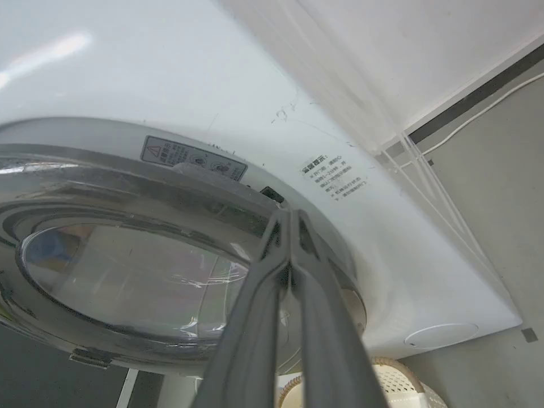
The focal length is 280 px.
Depth reading at the point at (496, 166)?
[A] 111.5 centimeters [B] 59.6 centimeters
-> [B]
Depth reading at the point at (146, 192)?
[A] 3.6 centimeters [B] 15.8 centimeters [C] 1.8 centimeters [D] 7.6 centimeters
-> [B]
Depth reading at the point at (535, 89)?
[A] 61.2 centimeters [B] 257.5 centimeters [C] 98.7 centimeters [D] 159.4 centimeters
-> [A]
Depth reading at the point at (299, 79)?
[A] 61.8 centimeters [B] 39.5 centimeters [C] 16.2 centimeters [D] 25.3 centimeters
-> [C]
Depth reading at the point at (528, 111)?
[A] 29.9 centimeters [B] 59.9 centimeters
-> [B]
Depth reading at the point at (141, 75)?
[A] 8.1 centimeters [B] 16.2 centimeters [C] 32.3 centimeters
-> [B]
What's the spatial distance between the point at (299, 79) and the point at (528, 111)?
[A] 106.7 centimeters [B] 73.9 centimeters [C] 51.2 centimeters [D] 35.5 centimeters
-> [B]
